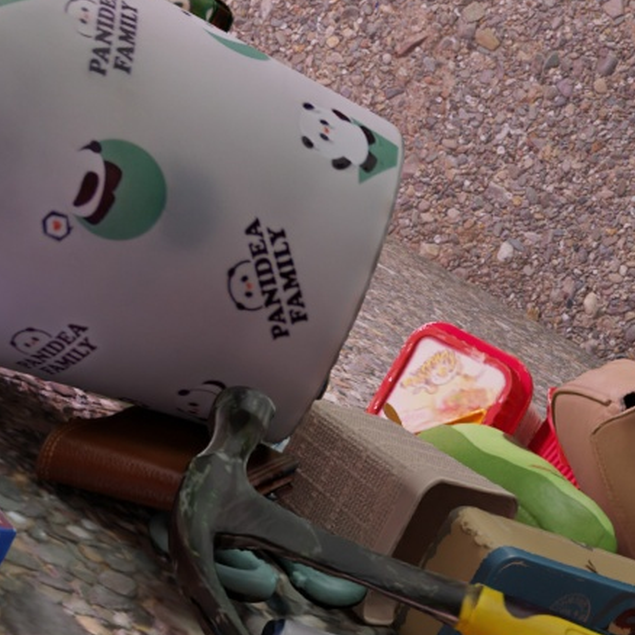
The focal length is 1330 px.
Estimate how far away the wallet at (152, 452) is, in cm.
68.6
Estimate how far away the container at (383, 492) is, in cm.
75.4
